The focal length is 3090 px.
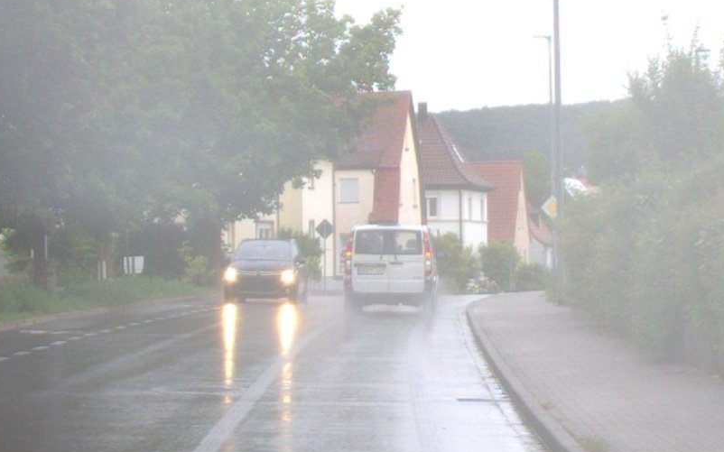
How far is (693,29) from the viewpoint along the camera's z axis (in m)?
67.4

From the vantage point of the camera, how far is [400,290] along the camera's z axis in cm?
6238

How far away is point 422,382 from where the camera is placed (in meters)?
62.4

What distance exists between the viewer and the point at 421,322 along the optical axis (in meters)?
62.4

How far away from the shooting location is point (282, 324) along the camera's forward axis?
77.0 meters

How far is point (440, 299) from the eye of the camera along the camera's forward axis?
62.4 meters
